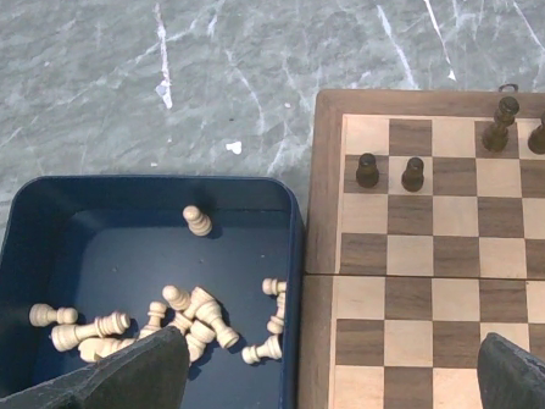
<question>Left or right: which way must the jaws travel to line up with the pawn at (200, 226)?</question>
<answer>Confirmed: left.</answer>
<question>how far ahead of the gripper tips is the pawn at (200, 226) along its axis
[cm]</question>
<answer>Still 18.2 centimetres.</answer>
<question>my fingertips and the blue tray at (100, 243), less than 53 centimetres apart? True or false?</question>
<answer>True.</answer>
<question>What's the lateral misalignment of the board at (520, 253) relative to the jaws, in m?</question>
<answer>0.116 metres right, approximately.</answer>
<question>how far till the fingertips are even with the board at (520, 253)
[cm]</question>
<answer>15.4 centimetres.</answer>
